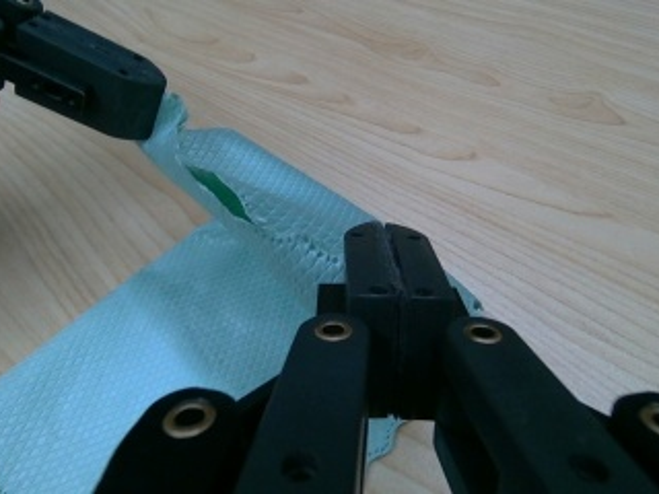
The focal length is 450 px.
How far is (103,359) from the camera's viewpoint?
0.178m

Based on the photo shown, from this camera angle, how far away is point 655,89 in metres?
0.228

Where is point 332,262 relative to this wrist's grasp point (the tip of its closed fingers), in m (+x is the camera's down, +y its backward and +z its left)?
(-0.003, 0.010, 0.012)

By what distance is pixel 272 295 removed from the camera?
0.184 m

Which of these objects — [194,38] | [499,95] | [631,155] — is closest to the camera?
[631,155]

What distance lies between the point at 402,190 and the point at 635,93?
13.8 centimetres

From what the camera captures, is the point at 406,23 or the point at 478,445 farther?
the point at 406,23

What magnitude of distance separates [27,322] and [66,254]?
36 mm

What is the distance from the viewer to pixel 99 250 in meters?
0.215

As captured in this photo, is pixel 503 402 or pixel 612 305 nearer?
pixel 503 402

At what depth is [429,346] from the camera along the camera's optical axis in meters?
0.076

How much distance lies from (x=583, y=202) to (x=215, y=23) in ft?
0.941

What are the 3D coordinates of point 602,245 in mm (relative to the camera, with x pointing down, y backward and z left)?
(0, -177, -110)

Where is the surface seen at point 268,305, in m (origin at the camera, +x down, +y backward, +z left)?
(0.024, -0.182, 0.024)

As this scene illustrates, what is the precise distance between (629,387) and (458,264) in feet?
0.235

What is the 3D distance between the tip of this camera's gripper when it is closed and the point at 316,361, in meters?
0.052

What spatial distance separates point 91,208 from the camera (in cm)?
23.3

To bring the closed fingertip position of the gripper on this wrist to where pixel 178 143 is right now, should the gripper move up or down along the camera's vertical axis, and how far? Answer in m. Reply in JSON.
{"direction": "up", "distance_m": 0.039}

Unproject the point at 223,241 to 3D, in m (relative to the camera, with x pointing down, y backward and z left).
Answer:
(-0.002, -0.203, 0.048)

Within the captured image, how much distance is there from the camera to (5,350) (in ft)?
0.617

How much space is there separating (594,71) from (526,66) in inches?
1.42

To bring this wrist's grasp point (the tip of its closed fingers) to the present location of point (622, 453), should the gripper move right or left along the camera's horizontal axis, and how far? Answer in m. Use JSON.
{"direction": "right", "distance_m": 0.019}

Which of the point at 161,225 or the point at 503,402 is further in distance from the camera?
the point at 161,225

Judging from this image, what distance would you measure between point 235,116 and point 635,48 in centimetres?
23.5

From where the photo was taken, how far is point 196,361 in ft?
0.565

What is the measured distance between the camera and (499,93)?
0.243 m

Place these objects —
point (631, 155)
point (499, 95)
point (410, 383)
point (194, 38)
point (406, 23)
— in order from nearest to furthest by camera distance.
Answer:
point (410, 383) < point (631, 155) < point (499, 95) < point (406, 23) < point (194, 38)
